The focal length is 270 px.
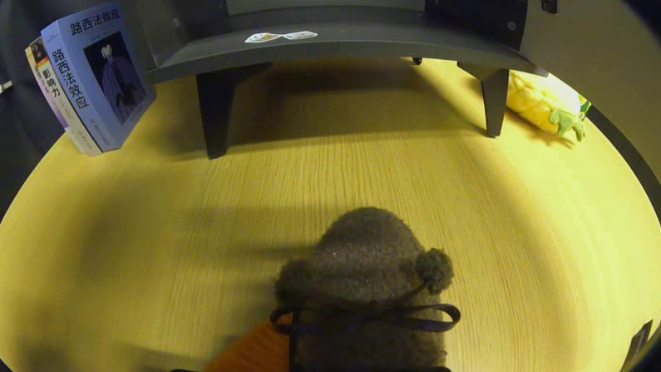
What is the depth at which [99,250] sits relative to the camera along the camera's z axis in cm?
18.9

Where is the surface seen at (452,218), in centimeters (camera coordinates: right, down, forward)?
(10.1, 2.9, 20.7)

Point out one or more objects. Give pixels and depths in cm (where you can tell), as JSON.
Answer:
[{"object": "counter", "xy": [123, 244], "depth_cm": 19.5}, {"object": "yellow plush toy", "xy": [546, 105]}]

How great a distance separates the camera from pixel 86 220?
0.701 feet

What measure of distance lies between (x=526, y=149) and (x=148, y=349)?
1.446ft

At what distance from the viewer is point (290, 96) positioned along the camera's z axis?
347 millimetres

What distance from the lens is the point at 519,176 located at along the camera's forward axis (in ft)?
0.777

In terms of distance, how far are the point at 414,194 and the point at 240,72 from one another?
20.4 centimetres

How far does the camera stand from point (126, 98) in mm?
310

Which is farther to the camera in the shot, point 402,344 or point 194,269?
point 194,269

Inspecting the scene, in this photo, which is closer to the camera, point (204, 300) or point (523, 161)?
point (204, 300)

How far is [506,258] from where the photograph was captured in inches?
6.96

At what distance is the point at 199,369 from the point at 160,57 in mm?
267

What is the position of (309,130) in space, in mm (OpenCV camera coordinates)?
(-22, -70, 292)

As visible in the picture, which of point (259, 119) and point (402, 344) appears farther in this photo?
point (259, 119)

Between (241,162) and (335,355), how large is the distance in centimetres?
22.1

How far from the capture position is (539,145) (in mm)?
275

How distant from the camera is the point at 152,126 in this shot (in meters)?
0.329
